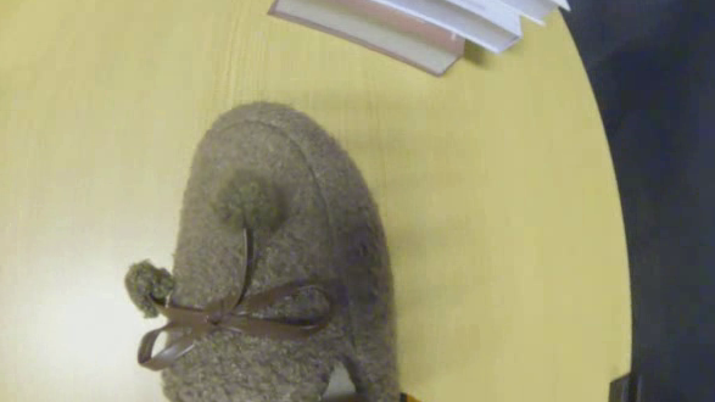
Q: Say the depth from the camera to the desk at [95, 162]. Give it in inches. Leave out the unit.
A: 8.9
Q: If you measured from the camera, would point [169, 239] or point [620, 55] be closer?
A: point [169, 239]
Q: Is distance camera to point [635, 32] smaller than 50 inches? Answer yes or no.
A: yes
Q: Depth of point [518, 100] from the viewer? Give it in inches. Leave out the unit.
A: 14.5
